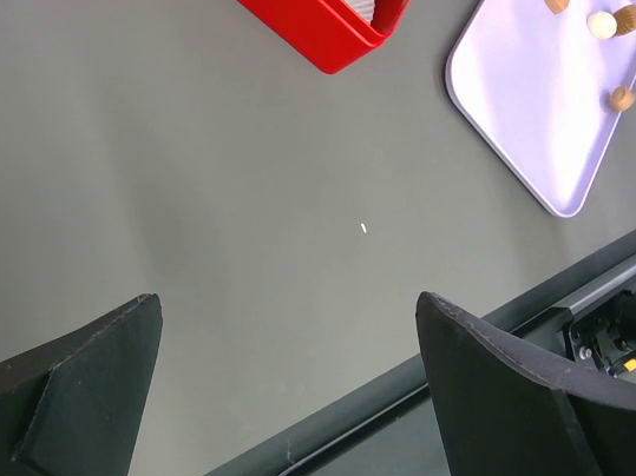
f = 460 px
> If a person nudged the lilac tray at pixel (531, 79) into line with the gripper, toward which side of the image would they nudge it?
left
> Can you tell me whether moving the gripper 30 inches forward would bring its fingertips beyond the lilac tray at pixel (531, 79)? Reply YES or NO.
YES
